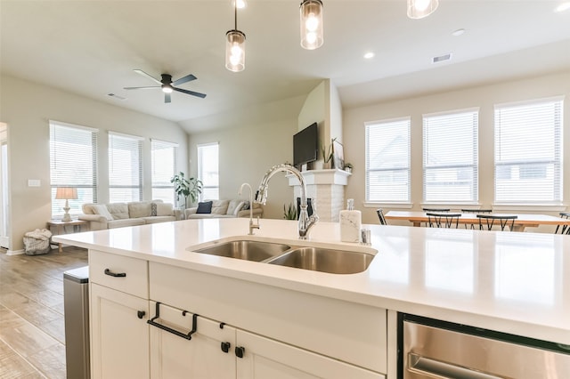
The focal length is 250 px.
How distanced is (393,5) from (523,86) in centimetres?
320

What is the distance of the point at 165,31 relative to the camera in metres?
3.22

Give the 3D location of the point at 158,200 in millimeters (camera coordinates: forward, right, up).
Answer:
(6656, -3358, -297)

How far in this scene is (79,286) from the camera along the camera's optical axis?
51.9 inches

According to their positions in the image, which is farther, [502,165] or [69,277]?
[502,165]

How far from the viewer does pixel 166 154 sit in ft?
23.8

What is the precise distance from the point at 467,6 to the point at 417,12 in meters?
2.34

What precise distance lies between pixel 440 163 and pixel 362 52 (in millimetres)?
2625

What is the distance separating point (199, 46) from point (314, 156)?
253cm

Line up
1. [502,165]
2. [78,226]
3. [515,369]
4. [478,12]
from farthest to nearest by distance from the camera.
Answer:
[78,226] > [502,165] > [478,12] > [515,369]

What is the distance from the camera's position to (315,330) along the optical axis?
2.26ft

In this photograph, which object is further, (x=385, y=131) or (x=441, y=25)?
(x=385, y=131)

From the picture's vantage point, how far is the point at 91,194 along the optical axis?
561cm

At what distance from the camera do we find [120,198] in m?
6.15

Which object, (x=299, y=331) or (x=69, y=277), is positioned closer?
(x=299, y=331)

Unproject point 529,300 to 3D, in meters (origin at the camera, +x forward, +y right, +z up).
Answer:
(0.55, 0.54, -0.24)

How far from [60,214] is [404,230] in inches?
256

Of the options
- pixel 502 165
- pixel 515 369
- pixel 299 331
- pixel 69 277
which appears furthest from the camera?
pixel 502 165

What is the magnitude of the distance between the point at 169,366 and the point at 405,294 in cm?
95

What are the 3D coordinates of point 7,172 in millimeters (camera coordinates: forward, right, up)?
(4625, -5136, 322)

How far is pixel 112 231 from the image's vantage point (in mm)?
1555

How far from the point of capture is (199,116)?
6906 millimetres

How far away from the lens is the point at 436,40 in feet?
11.3
